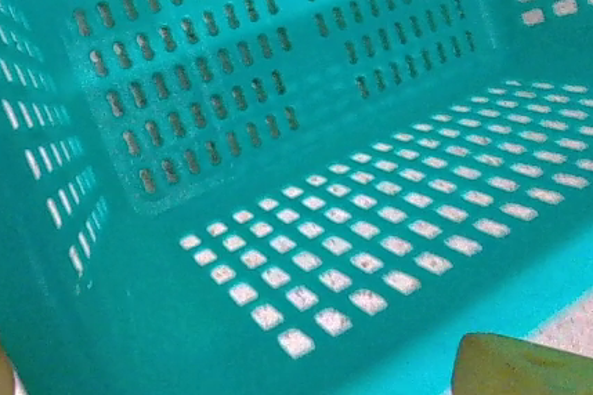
### If we only count the gripper's forward direction, how far is the basket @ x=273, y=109 from the fingertips? Answer in mm.
139 mm from the fingertips.

### Please report the left/right offset of the basket from the gripper. Answer in mm.
Should be 18 mm to the right.

